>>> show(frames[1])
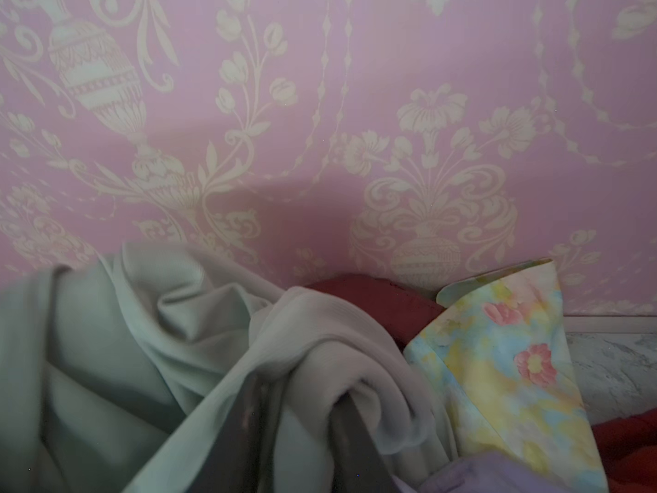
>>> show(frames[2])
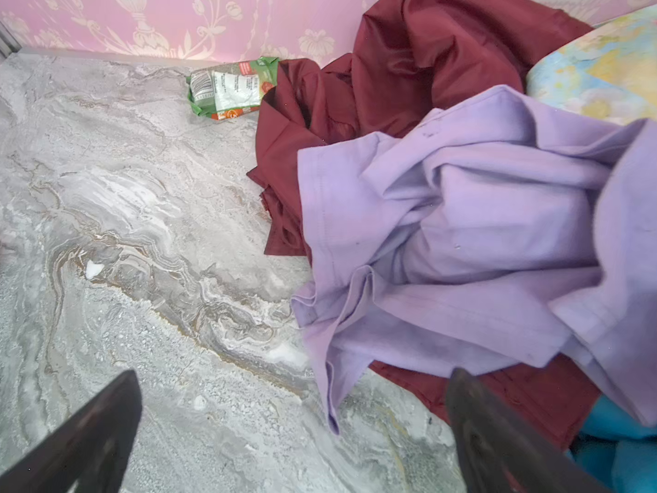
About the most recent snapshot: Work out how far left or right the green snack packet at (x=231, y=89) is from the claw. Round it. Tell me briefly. Maybe 7 cm to the left.
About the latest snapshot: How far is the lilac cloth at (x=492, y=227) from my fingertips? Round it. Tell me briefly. My estimate: 16 cm.
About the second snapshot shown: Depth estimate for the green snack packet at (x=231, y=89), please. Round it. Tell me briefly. The depth is 40 cm.
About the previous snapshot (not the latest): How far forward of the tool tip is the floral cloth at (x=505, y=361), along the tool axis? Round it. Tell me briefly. Around 15 cm to go.
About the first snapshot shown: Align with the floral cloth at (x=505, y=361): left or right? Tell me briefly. Pretty sure it's right.
